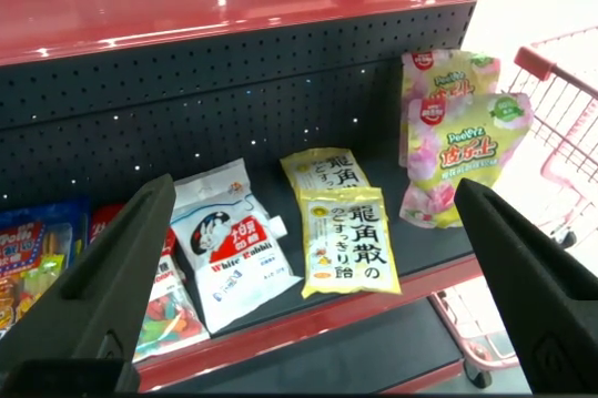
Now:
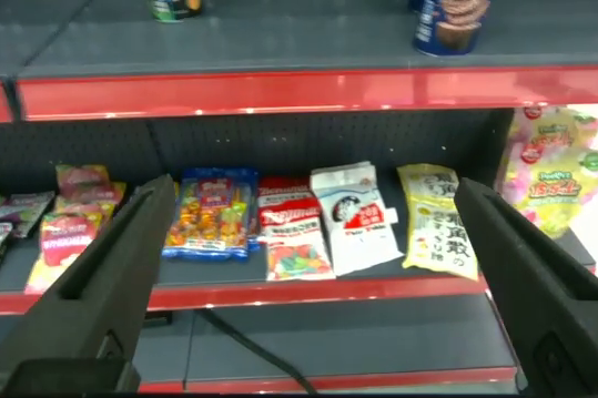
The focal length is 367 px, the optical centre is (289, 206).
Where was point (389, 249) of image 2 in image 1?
[280, 277]
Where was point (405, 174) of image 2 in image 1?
[291, 166]
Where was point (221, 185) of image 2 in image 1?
[23, 235]
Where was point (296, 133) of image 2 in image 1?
[125, 139]
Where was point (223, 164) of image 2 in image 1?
[30, 201]
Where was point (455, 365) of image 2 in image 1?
[400, 378]
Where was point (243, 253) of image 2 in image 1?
hidden
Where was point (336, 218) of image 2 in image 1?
[198, 250]
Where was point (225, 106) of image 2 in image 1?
out of view
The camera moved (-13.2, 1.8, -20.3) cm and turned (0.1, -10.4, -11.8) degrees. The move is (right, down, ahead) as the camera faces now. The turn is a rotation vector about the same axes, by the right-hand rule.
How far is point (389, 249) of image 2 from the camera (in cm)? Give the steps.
Same point in image 1: (280, 277)
Lens distortion: small
Without the rotation = (280, 277) rotated by (-0.1, 10.4, 11.8) degrees = (332, 282)
Shift in x = 332 - 389 = -57 px
Pixels from centre = 332 - 289 = 43 px
Depth = (focal length * move right - pixels from centre * move ahead) / shift = (367 * (-13.2) - 43 * (-20.3)) / (-57) = (-4844.4 - (-872.9)) / (-57) = -3971.5 / (-57) = 69.7 cm
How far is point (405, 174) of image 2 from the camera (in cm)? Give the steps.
Same point in image 1: (291, 166)
Lens distortion: small
Without the rotation = (291, 166) rotated by (-0.1, 10.4, 11.8) degrees = (366, 174)
Shift in x = 366 - 405 = -39 px
Pixels from centre = 366 - 289 = 77 px
Depth = (focal length * move right - pixels from centre * move ahead) / shift = (367 * (-13.2) - 77 * (-20.3)) / (-39) = (-4844.4 - (-1563.1)) / (-39) = -3281.3 / (-39) = 84.1 cm
